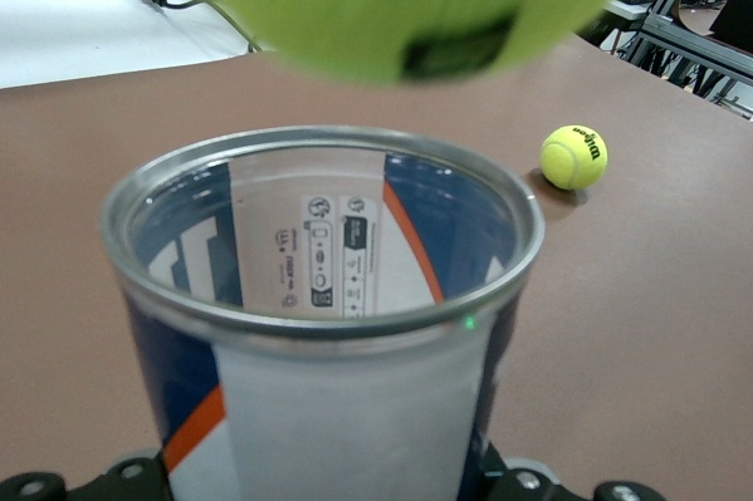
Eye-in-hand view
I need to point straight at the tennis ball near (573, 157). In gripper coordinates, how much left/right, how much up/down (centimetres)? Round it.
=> Shift 22 centimetres right and 13 centimetres up.
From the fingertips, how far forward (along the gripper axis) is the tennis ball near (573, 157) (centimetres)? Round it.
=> Estimated 34 centimetres.
